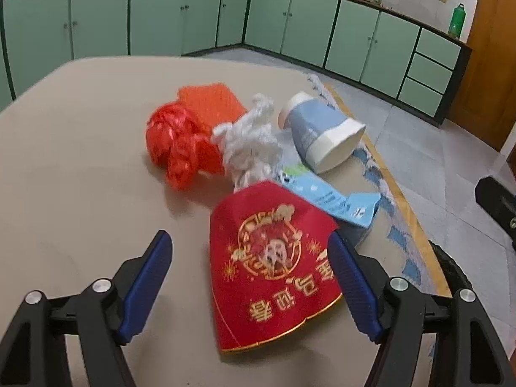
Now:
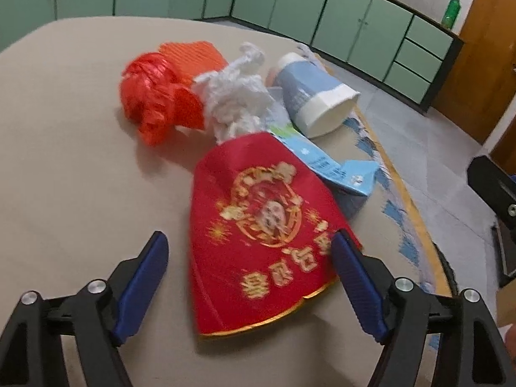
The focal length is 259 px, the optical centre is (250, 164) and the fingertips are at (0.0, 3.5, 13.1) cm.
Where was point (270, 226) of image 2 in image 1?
[272, 262]
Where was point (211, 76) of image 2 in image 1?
[227, 129]
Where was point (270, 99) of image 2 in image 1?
[279, 146]
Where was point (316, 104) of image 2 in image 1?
[323, 143]
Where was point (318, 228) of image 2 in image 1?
[319, 257]
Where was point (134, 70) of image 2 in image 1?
[158, 120]
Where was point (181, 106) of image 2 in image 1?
[203, 154]
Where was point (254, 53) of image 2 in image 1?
[264, 105]
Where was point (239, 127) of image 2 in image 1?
[252, 175]
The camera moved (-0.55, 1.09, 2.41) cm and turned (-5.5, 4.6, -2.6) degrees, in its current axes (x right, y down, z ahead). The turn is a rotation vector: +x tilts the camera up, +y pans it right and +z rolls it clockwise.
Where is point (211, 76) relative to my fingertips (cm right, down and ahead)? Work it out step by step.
Match in image 1: (227, 129)
Lens distortion: too large to triangulate
Estimated depth ≈ 14.9 cm
Right of the camera ≈ -2.3 cm
Down from the camera ≈ -5.3 cm
Offset = (right, down, depth) - fingertips = (-2.3, -5.3, 14.9) - (0.0, 3.5, 13.1) = (-2.3, -8.8, 1.8) cm
Between the fingers? no
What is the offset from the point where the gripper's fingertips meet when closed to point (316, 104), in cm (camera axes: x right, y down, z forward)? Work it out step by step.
Match in image 1: (323, 143)
Lens distortion: too large to triangulate
Estimated depth ≈ 20.5 cm
Right of the camera ≈ 5.5 cm
Down from the camera ≈ -4.9 cm
Offset = (right, down, depth) - fingertips = (5.5, -4.9, 20.5) - (0.0, 3.5, 13.1) = (5.5, -8.4, 7.4) cm
Between the fingers? no
